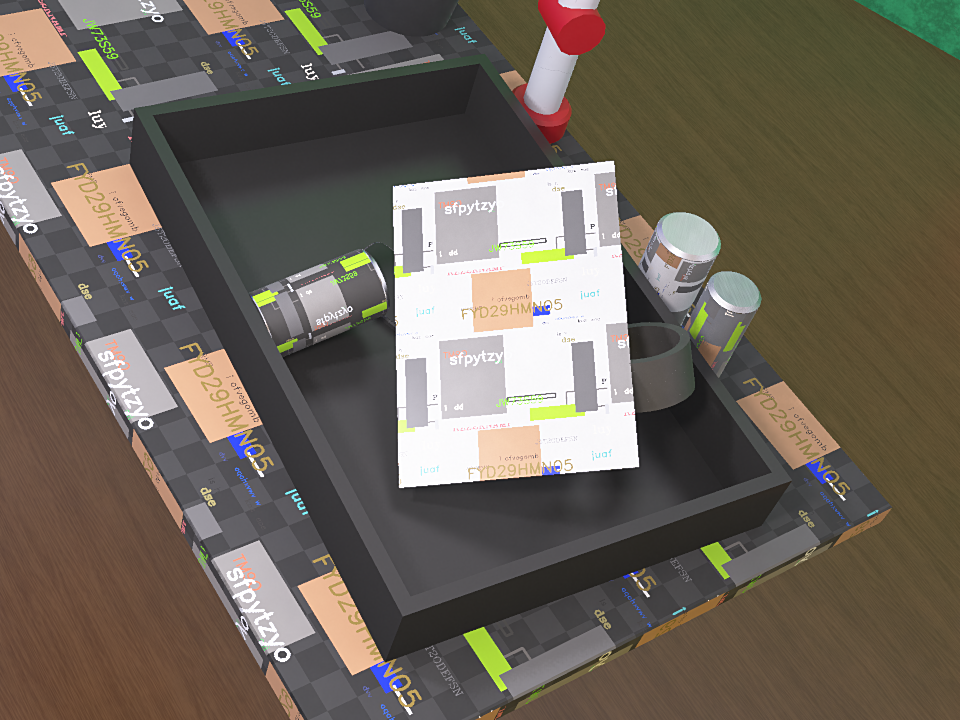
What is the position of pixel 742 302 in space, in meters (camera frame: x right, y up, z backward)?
(0.245, 0.054, -1.398)

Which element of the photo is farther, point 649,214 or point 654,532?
point 649,214

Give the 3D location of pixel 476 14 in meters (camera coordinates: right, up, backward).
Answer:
(-0.008, 0.779, -3.370)

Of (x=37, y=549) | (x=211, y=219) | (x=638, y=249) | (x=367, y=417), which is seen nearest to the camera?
(x=367, y=417)

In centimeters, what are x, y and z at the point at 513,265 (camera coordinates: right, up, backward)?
(3.1, 8.6, -136.7)

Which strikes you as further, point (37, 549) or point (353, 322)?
point (37, 549)

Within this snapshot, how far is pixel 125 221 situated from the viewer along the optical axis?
1.461m

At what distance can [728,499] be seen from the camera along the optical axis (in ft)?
4.326

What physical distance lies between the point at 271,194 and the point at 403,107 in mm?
193

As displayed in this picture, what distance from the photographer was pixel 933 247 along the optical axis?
10.582ft

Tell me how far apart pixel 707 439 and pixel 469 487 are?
0.242 meters

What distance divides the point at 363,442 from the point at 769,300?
1.788 m

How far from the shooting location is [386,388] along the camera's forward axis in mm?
1401

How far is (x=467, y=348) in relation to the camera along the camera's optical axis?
4.415 feet

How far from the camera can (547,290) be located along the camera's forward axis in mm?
1353

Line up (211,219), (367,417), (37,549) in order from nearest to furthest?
(367,417) → (211,219) → (37,549)

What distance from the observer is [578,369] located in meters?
1.321

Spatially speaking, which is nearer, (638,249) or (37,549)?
(638,249)

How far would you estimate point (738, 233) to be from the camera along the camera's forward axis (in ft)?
10.178

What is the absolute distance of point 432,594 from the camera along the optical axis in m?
1.184

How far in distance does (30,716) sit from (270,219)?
0.959 metres

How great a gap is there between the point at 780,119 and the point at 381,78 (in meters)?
1.994

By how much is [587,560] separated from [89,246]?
1.858ft
